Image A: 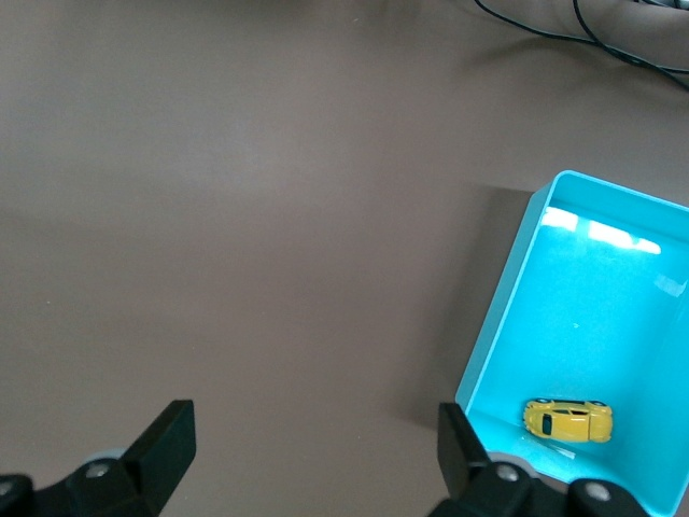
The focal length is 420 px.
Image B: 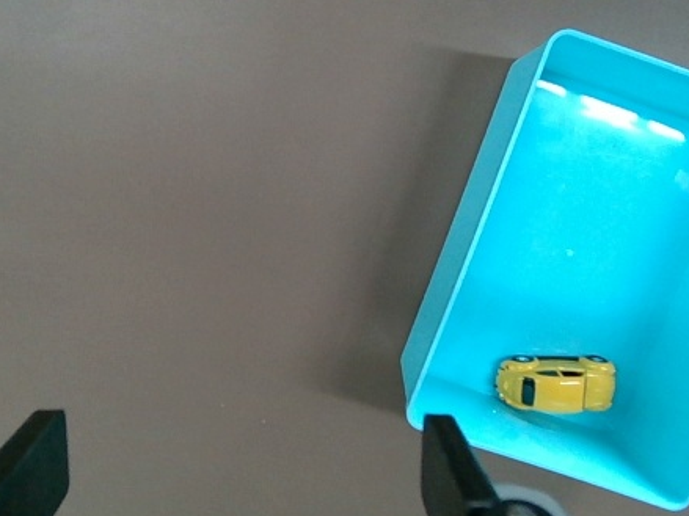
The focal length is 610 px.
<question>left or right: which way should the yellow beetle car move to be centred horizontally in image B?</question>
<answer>left</answer>
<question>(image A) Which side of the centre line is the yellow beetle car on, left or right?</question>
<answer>right</answer>
